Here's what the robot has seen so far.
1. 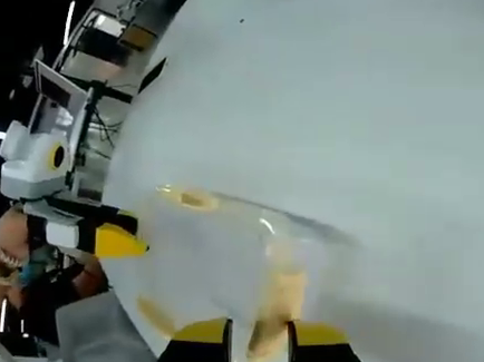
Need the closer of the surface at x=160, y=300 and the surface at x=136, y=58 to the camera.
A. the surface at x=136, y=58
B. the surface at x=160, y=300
B

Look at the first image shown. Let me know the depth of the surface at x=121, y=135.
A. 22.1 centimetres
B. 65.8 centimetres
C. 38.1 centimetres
B

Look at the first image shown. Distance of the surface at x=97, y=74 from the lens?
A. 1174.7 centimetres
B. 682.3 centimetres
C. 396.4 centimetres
C

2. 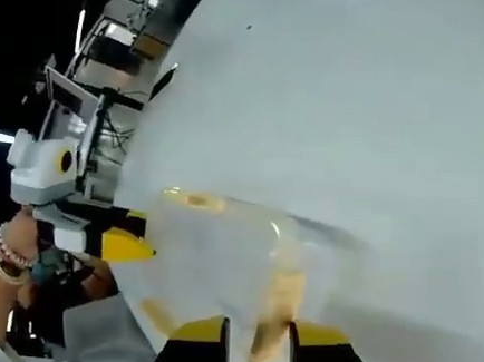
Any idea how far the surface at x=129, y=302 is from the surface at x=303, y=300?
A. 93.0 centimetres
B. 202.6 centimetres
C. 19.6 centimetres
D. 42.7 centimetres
D

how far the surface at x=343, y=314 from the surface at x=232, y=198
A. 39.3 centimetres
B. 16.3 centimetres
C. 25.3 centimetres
B

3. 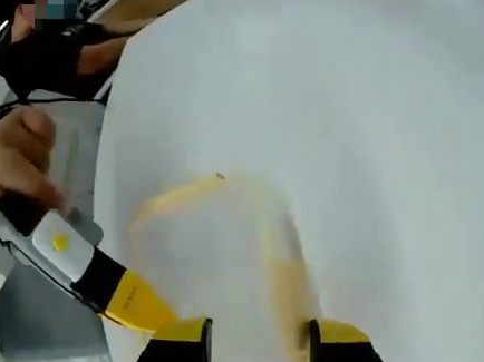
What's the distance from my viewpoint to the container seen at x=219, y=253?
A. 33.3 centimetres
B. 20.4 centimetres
B

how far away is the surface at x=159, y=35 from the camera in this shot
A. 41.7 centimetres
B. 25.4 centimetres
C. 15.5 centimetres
A

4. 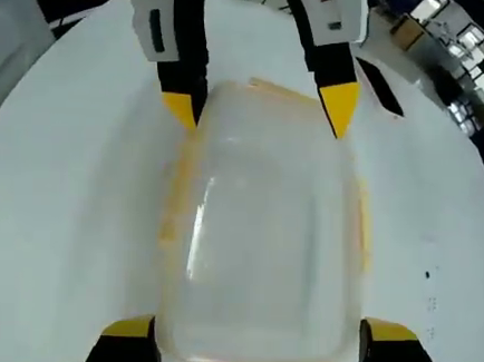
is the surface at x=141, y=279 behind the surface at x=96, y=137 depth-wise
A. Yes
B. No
B

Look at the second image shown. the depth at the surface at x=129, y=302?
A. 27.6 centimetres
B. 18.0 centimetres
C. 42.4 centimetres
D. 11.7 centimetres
C

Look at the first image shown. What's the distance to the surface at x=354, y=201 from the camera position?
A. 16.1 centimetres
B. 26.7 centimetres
A

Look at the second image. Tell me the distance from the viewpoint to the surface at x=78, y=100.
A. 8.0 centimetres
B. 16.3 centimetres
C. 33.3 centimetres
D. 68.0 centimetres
D

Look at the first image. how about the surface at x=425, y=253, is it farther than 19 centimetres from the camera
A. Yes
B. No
B

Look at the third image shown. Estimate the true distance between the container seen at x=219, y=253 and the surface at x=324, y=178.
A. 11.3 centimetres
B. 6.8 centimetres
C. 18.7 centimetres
A

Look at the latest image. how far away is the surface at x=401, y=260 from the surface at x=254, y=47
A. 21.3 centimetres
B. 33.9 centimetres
B

